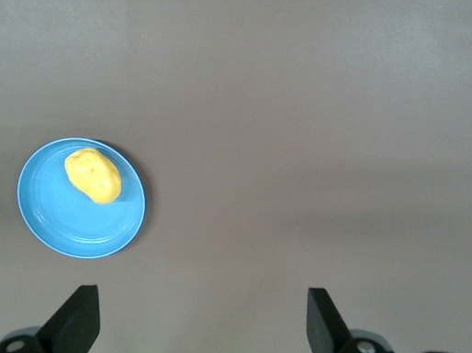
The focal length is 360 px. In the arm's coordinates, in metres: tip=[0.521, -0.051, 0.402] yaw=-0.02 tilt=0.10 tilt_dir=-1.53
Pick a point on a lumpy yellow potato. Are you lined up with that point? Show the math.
Lumpy yellow potato: at (92, 172)
Going straight down, the gripper lands at: (218, 149)
Error right in the picture ≈ -0.183 m
Error up in the picture ≈ -0.024 m
Picture right, in the arm's axes = (cos(yaw), sin(yaw)) = (cos(-0.02), sin(-0.02)) = (1.000, -0.020)
Picture up, in the arm's axes = (-sin(yaw), cos(yaw)) = (0.020, 1.000)
Move = error right × picture right + error up × picture up = -0.183 × (1.000, -0.020) + (-0.024) × (0.020, 1.000) = (-0.183, -0.020) m
Goal = tip + move = (0.521, -0.051) + (-0.183, -0.020) = (0.338, -0.071) m
Distance to move = √((-0.183)² + (-0.020)²) = 0.184 m
Lined up (within 0.02 m)? 0.184 ≥ 0.02, so no
